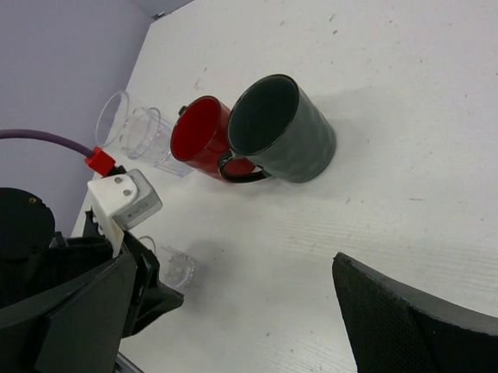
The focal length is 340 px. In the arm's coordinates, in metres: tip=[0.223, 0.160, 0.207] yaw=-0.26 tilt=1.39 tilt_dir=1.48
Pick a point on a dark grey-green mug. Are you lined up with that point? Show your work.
Dark grey-green mug: at (268, 131)
Where the gripper would land, going straight down: (388, 309)
Error right in the picture ≈ -0.082 m
Error up in the picture ≈ 0.205 m
Picture right, in the arm's axes = (cos(yaw), sin(yaw)) = (cos(-0.26), sin(-0.26)) = (0.966, -0.257)
Picture up, in the arm's axes = (-sin(yaw), cos(yaw)) = (0.257, 0.966)
Move = error right * picture right + error up * picture up = -0.082 * (0.966, -0.257) + 0.205 * (0.257, 0.966) = (-0.027, 0.219) m
Target = tip + move = (0.223, 0.160) + (-0.027, 0.219) = (0.196, 0.379) m
Length of the move = sqrt((-0.027)^2 + 0.219^2) = 0.221 m
Lined up (within 0.02 m)? 0.221 >= 0.02, so no
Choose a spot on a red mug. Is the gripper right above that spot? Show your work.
Red mug: at (198, 139)
Where the gripper would land, going straight down: (388, 309)
Error right in the picture ≈ -0.189 m
Error up in the picture ≈ 0.239 m
Picture right, in the arm's axes = (cos(yaw), sin(yaw)) = (cos(-0.26), sin(-0.26)) = (0.966, -0.257)
Picture up, in the arm's axes = (-sin(yaw), cos(yaw)) = (0.257, 0.966)
Move = error right * picture right + error up * picture up = -0.189 * (0.966, -0.257) + 0.239 * (0.257, 0.966) = (-0.121, 0.279) m
Target = tip + move = (0.223, 0.160) + (-0.121, 0.279) = (0.102, 0.439) m
Length of the move = sqrt((-0.121)^2 + 0.279^2) = 0.304 m
Lined up (within 0.02 m)? 0.304 >= 0.02, so no
